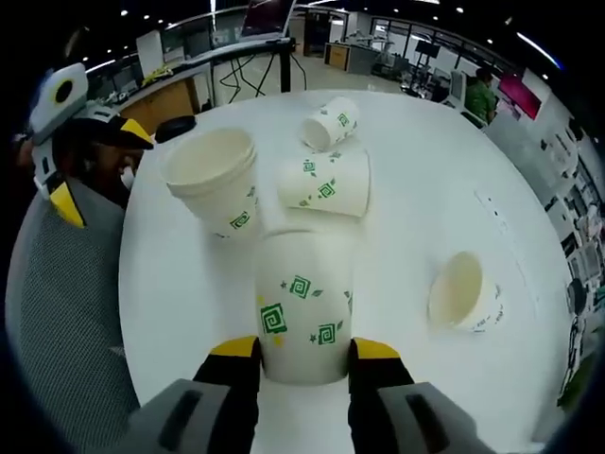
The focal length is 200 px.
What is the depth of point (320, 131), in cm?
24.1
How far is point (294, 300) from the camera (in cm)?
8.8
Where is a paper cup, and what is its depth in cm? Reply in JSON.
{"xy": [303, 271], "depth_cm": 9.1}
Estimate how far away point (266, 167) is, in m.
0.25
